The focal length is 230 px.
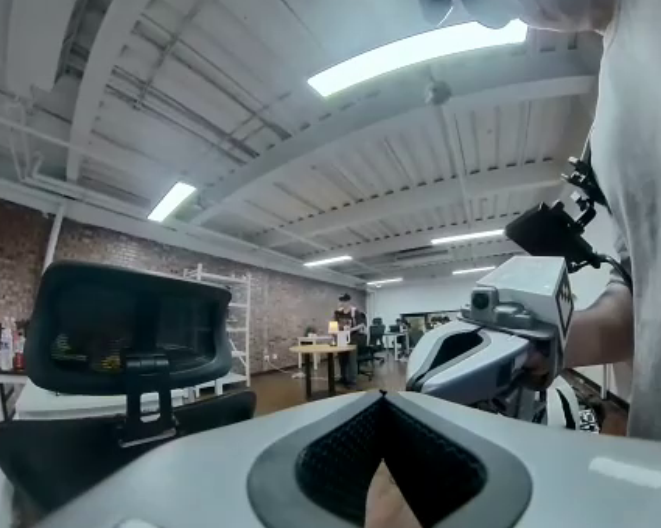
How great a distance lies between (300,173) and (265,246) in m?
2.381

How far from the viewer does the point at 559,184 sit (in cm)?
212.8

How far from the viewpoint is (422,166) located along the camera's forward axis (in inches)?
108.50

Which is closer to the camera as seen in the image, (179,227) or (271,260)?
(179,227)

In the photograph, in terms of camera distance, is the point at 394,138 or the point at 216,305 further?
the point at 394,138

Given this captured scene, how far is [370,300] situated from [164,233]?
4375 millimetres

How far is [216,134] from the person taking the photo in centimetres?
234.1

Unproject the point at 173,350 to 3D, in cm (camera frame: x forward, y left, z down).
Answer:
(35.5, 26.7, 13.7)

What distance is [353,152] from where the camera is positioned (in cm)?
264.2

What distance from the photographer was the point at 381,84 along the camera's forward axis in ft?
5.650

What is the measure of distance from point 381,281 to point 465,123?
378.7 cm

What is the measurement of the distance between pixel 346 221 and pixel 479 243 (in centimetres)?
284.5

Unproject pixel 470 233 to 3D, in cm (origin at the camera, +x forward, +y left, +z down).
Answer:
(342.9, -228.5, -54.1)

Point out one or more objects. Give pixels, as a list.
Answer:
- chair (125, 340)

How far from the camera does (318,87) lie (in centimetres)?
123.0

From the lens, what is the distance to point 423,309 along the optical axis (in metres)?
4.718

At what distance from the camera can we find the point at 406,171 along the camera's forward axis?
9.460ft

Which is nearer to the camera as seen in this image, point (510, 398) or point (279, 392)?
point (510, 398)
